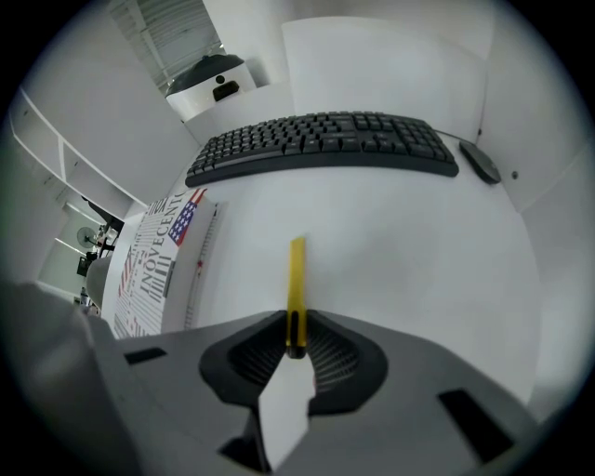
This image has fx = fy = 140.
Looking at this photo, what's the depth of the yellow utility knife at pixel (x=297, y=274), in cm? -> About 12.1 cm
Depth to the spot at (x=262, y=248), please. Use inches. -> About 5.4 in
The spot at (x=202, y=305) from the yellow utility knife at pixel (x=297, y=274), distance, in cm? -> About 11.0 cm
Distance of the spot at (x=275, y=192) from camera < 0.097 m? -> No
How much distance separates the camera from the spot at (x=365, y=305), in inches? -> About 4.0 in
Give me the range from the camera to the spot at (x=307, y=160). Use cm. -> About 16.1 cm
